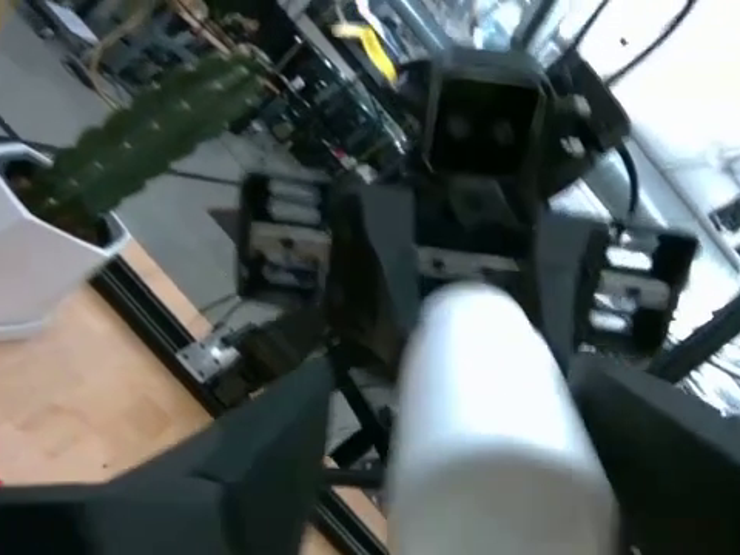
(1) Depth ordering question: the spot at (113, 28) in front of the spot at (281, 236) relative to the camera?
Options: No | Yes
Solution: No
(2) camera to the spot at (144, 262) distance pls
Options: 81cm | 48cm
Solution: 81cm
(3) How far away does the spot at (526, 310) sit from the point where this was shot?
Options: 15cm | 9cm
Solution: 15cm
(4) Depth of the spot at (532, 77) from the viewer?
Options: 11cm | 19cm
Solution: 19cm
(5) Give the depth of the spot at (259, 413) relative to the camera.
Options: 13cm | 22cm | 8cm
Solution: 8cm
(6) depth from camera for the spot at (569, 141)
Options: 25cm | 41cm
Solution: 25cm
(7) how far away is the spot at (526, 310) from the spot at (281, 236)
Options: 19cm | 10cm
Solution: 10cm
